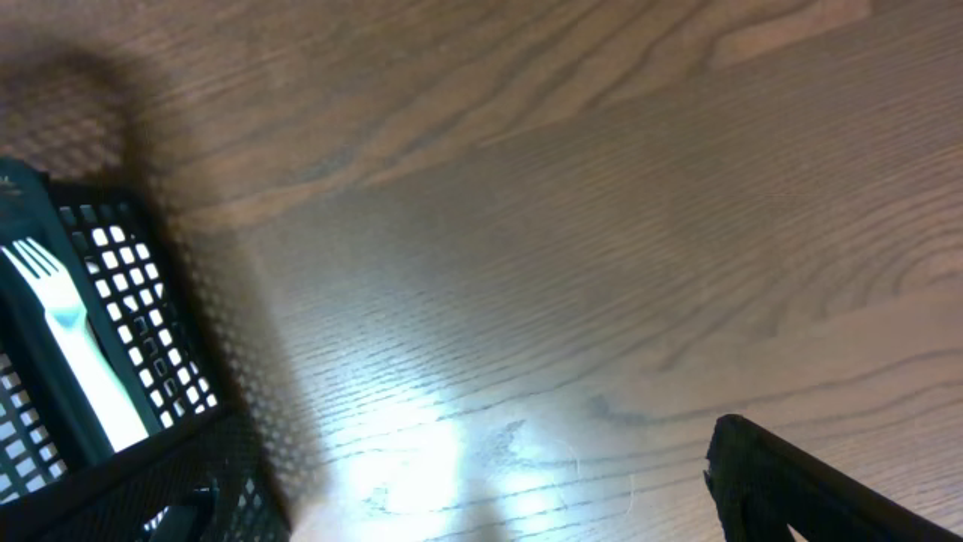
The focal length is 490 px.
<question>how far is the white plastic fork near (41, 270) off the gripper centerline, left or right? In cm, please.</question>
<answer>left 25.4 centimeters</answer>
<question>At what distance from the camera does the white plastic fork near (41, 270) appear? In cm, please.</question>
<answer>28.0 centimeters</answer>
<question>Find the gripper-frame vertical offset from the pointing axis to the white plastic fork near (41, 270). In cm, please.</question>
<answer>down 4.6 centimeters</answer>
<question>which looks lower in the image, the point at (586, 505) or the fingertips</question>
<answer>the point at (586, 505)</answer>
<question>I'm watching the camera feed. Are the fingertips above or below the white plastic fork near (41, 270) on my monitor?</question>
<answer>below</answer>
